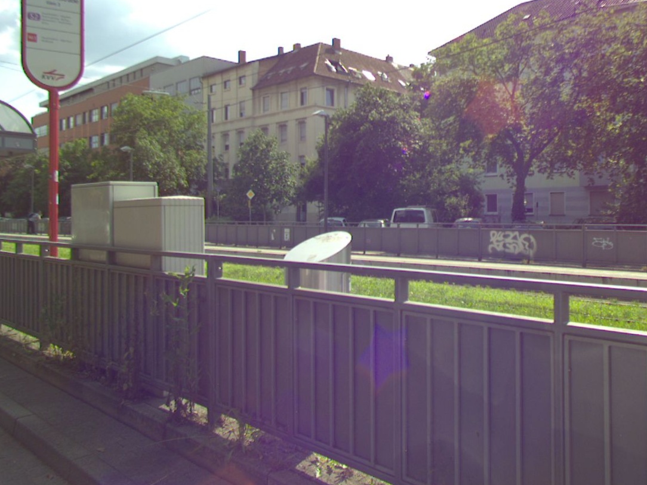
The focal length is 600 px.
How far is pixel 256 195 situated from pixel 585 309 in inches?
1103

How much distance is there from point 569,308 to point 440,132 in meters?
21.7

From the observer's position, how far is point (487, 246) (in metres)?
15.3

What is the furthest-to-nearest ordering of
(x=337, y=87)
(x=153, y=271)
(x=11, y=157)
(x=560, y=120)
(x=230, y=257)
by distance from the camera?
(x=337, y=87) → (x=560, y=120) → (x=11, y=157) → (x=153, y=271) → (x=230, y=257)

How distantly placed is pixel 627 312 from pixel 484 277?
403 cm

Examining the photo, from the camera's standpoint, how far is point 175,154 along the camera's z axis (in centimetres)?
5534

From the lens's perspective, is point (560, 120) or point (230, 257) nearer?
point (230, 257)

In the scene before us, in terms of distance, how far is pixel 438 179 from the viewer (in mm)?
33370

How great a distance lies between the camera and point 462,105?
29490 millimetres

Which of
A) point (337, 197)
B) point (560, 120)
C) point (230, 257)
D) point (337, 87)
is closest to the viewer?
point (230, 257)

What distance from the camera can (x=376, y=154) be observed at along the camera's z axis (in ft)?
110

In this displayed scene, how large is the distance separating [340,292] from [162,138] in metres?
45.2

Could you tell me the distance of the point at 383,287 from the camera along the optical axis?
39.5 feet

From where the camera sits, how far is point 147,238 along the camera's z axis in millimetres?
4106

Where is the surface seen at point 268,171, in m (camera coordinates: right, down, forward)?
(-3.44, -4.43, 38.23)

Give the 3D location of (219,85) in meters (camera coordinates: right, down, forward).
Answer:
(-12.29, -18.23, 71.11)

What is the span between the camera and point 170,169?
48.1m

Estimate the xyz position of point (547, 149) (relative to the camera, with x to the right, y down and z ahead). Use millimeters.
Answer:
(11731, -4724, 30053)

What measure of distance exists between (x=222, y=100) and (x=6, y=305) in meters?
67.3

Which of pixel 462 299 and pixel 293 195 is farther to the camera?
pixel 293 195

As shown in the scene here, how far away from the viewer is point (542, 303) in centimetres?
934

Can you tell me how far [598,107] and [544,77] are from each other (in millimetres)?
2970

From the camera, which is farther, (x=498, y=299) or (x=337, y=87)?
(x=337, y=87)
